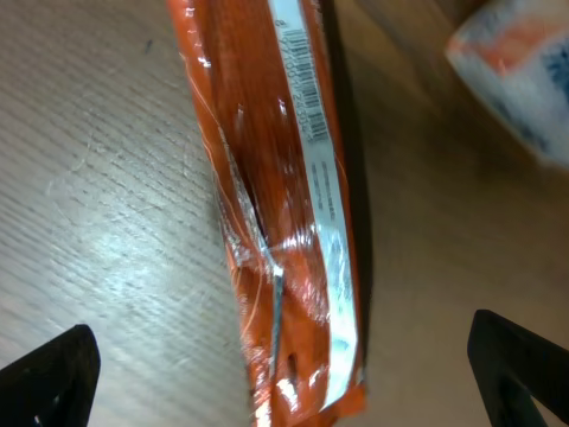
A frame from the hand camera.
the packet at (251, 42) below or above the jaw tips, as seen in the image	above
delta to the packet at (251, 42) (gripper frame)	left by 0.007 m; up by 0.070 m; forward by 0.051 m
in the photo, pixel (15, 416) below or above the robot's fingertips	below
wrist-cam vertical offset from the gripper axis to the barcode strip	up by 0.060 m
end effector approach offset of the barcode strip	0.050 m
